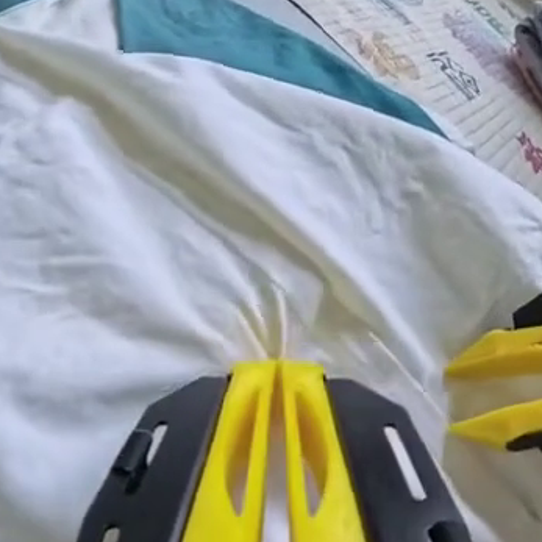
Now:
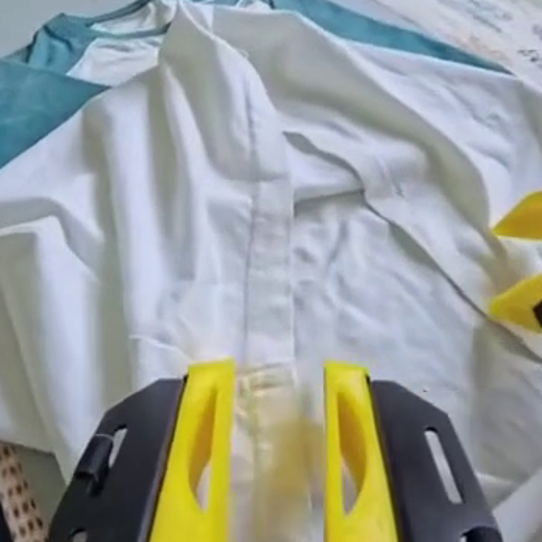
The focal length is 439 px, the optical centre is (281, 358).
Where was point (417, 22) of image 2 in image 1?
[310, 13]
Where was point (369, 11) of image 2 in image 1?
out of view
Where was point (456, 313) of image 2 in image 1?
out of view
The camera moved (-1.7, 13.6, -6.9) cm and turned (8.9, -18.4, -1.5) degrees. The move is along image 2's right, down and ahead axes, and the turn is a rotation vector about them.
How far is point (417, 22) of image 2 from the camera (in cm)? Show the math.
In image 1: (310, 13)
Lens distortion: too large to triangulate
Estimated depth ≈ 42.6 cm
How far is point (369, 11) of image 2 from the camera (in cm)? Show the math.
In image 1: out of view, so can't triangulate
Estimated depth ≈ 40.7 cm
